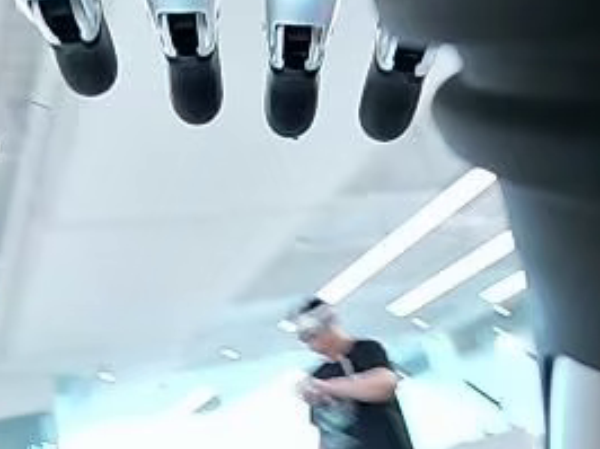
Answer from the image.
Between the surface at [296, 5] and the surface at [450, 82], the distance is 9.7 cm.
The estimated distance from the surface at [425, 21] to the surface at [470, 71] is 0.6 cm.
As far as I can tell, the surface at [443, 102] is 7.1 cm from the camera.
